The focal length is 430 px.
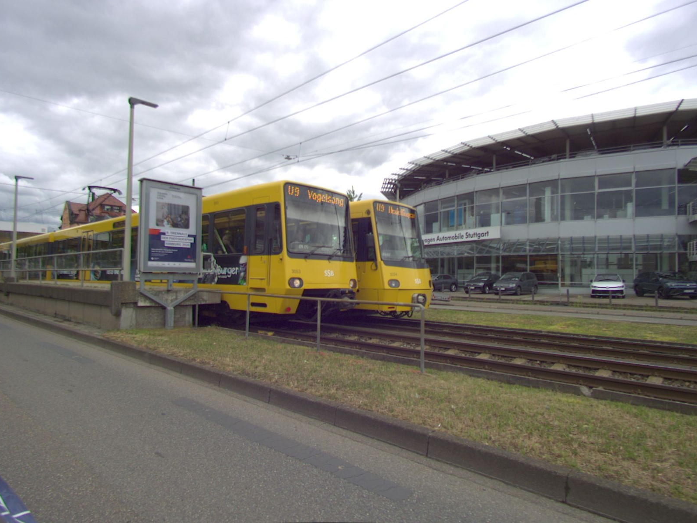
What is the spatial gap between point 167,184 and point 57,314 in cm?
576

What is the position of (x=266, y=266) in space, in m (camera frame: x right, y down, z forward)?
(-1.88, 0.10, 9.83)

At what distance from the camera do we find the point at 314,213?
10.9 m

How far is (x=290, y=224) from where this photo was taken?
11.6m

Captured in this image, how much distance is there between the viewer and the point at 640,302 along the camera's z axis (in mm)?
24533

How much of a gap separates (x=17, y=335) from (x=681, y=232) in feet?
119

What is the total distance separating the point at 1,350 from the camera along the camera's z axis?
7.80 m

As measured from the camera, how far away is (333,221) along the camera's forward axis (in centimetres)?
1141

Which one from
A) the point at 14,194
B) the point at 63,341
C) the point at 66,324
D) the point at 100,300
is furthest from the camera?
the point at 14,194

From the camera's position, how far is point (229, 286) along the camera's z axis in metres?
10.7

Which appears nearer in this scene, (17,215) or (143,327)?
(143,327)

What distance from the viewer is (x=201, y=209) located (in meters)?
10.2

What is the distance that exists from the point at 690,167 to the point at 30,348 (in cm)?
3671

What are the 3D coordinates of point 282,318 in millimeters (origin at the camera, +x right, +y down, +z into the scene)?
(-1842, 1539, 11953)

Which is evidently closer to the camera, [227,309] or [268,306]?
[268,306]

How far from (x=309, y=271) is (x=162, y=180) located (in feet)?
12.6

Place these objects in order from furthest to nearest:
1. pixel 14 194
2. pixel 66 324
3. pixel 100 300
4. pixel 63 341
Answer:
pixel 14 194
pixel 66 324
pixel 100 300
pixel 63 341

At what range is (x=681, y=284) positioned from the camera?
25505 mm

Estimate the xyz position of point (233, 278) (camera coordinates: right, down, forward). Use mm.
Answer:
(-2814, 399, 10503)

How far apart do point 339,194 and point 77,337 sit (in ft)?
22.6

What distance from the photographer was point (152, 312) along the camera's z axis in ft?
31.3

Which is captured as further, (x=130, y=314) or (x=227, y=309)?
(x=227, y=309)

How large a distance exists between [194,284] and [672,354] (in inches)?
381
